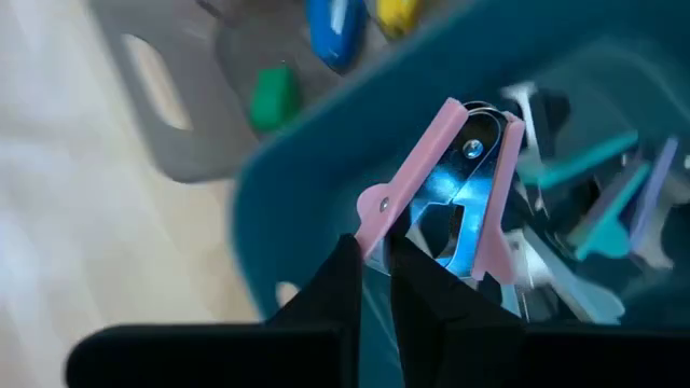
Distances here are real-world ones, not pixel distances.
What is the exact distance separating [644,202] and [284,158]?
0.494 ft

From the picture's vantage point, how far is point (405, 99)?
14.1cm

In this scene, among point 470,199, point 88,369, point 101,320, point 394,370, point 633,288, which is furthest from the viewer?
point 101,320

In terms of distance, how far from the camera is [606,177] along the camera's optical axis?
15.1 cm

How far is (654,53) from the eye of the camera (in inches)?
5.85

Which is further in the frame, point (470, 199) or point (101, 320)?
point (101, 320)

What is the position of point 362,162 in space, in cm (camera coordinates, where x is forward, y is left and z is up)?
(17.8, -1.0, 1.5)

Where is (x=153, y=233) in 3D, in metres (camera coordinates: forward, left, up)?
(0.255, 0.138, -0.030)

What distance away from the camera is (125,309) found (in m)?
0.26

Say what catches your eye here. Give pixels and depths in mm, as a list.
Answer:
- pink staple remover (447, 189): 102 mm

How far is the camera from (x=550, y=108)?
154mm

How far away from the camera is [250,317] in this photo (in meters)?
0.23

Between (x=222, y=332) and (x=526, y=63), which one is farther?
(x=526, y=63)

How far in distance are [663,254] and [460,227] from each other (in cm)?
10.5

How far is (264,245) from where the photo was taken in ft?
0.48

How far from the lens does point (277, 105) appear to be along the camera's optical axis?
19.8 cm

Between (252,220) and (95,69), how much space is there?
239 mm

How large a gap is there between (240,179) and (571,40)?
0.501 feet
